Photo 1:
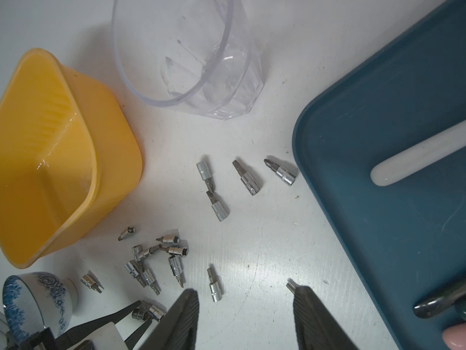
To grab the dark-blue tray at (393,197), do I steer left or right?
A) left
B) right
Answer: B
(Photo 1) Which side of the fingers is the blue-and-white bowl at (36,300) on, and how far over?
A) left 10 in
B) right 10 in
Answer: A
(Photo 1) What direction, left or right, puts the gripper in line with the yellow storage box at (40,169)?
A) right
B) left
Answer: B
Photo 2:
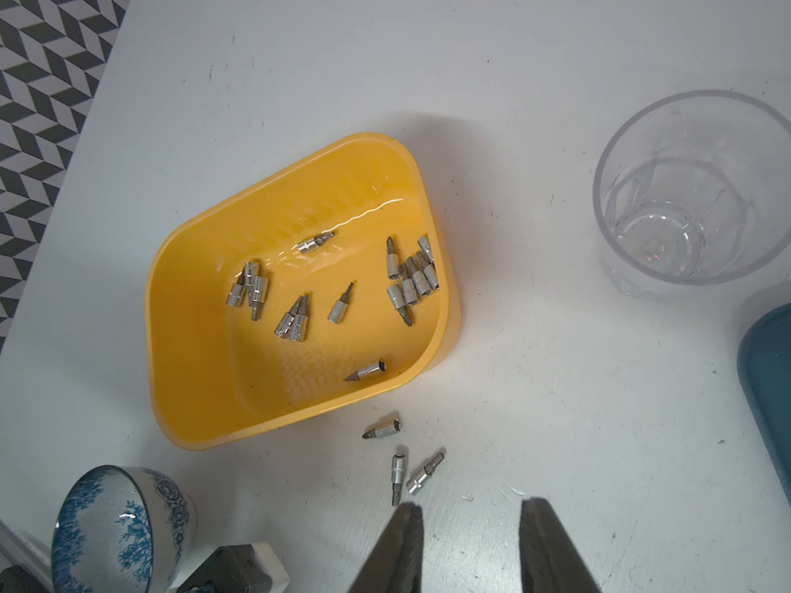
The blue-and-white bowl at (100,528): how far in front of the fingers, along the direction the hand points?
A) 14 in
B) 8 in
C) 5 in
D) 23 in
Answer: C
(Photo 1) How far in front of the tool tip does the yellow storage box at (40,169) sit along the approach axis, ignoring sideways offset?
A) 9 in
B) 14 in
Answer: A
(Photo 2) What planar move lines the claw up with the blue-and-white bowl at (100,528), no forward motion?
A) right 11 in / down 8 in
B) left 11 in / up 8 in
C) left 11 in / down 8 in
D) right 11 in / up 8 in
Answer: C
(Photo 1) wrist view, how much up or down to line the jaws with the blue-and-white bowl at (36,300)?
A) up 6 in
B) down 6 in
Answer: B
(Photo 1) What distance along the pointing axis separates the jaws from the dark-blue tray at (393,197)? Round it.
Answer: 3 in
